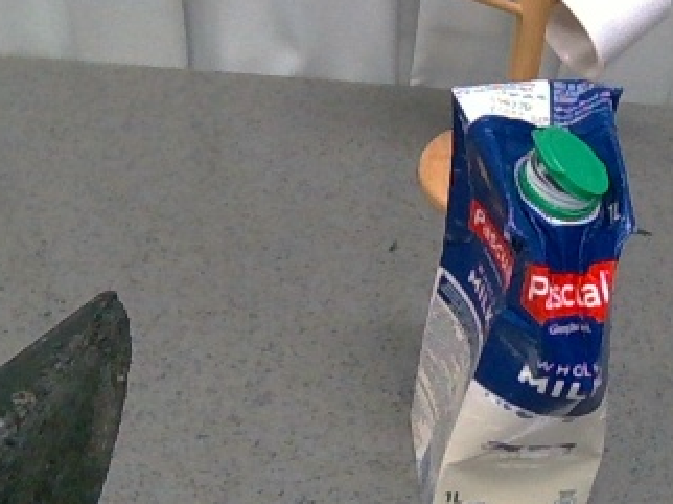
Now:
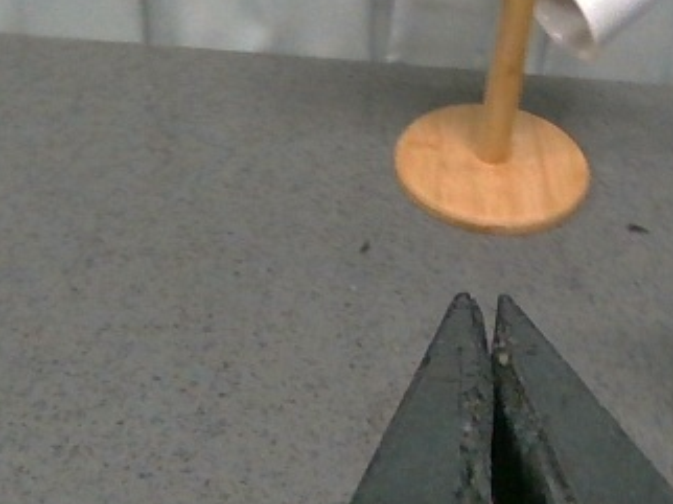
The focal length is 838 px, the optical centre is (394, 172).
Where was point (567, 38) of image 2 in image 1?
[575, 60]
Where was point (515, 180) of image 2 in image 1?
hidden
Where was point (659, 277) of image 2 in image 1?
[661, 274]
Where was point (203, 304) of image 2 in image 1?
[249, 294]
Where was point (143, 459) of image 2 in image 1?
[200, 422]
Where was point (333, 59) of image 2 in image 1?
[360, 82]
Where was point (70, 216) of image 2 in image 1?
[127, 218]
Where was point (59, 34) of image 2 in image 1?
[110, 60]
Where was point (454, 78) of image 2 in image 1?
hidden
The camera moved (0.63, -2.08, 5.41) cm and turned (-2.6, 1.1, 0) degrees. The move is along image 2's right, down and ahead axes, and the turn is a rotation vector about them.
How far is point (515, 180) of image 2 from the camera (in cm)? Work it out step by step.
Same point in image 1: hidden, so can't triangulate
Estimated depth ≈ 54.7 cm
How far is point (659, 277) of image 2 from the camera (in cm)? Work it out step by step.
Same point in image 1: (661, 274)
Lens distortion: small
With the camera's turn undone = (661, 274) rotated by (2.6, -1.1, 0) degrees = (642, 235)
Parallax in y = 235 − 277 = -42 px
Pixels from centre = 235 − 172 = 63 px
Depth = (focal length × move down − pixels from centre × move ahead) ÷ parallax = (838 × (-2.08) − 63 × 5.41) ÷ (-42) = (-1743.04 − 340.83) ÷ (-42) = -2083.87 ÷ (-42) = 49.6 cm
